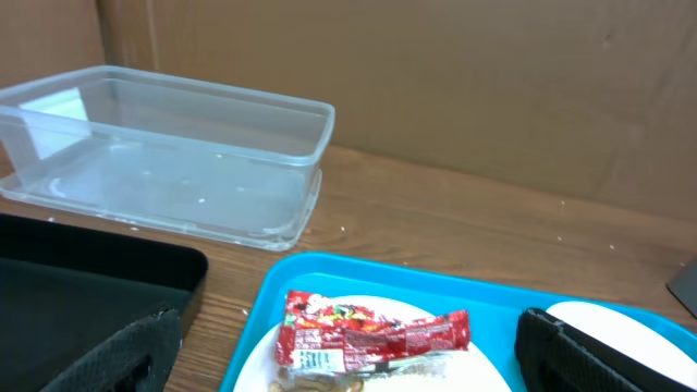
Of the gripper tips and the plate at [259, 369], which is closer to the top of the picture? The gripper tips
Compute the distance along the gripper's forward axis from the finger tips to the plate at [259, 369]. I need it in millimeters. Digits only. 88
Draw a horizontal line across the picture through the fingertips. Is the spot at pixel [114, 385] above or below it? Below
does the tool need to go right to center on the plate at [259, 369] No
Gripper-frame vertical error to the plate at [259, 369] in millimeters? down: 133
